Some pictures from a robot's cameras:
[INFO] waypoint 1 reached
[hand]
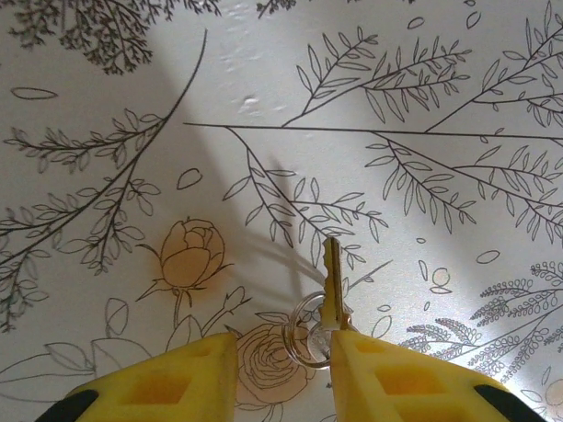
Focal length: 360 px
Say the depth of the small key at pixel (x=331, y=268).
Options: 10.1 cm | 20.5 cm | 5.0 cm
10.1 cm
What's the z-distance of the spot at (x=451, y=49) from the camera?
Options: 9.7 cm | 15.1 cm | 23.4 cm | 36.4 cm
9.7 cm
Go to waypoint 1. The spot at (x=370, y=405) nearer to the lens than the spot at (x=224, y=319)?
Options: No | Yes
Yes
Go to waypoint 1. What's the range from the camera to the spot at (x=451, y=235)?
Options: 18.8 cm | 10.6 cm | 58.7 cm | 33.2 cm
10.6 cm
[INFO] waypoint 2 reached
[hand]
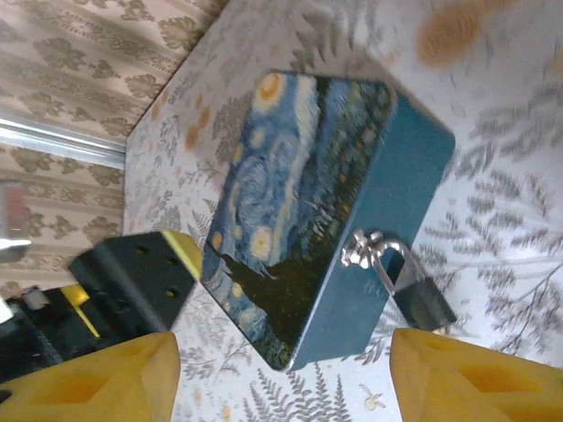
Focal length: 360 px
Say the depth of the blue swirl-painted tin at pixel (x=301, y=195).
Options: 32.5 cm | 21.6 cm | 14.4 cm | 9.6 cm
21.6 cm
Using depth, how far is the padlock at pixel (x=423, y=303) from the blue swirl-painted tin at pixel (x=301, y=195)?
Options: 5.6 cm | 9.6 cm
9.6 cm
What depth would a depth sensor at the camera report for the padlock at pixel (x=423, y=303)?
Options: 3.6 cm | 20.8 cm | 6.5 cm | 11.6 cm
20.8 cm
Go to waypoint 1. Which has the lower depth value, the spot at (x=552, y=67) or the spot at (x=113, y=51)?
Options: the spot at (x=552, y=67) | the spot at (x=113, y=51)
the spot at (x=113, y=51)
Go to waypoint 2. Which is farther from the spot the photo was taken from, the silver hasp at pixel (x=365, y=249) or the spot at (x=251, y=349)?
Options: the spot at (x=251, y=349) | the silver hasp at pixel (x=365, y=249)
the spot at (x=251, y=349)
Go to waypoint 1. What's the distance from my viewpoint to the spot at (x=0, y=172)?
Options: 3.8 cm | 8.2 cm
8.2 cm
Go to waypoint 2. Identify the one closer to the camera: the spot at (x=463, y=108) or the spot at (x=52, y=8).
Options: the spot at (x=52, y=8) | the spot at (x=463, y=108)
the spot at (x=463, y=108)
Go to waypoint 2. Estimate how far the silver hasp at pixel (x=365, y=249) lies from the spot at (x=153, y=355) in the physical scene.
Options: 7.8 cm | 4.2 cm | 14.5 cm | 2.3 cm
14.5 cm
